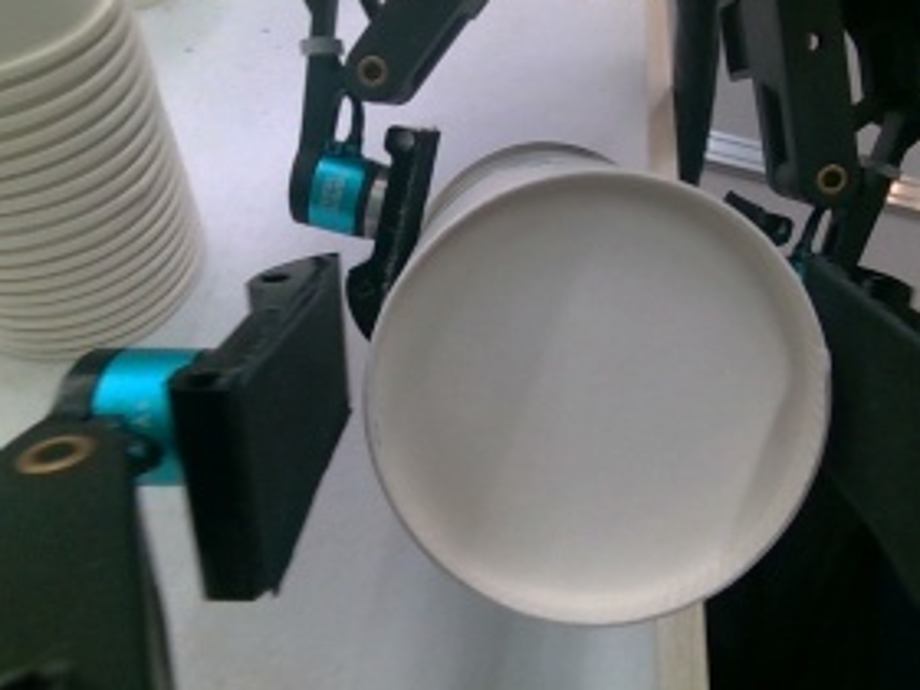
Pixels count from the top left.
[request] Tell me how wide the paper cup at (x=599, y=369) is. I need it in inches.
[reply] 2.0 inches
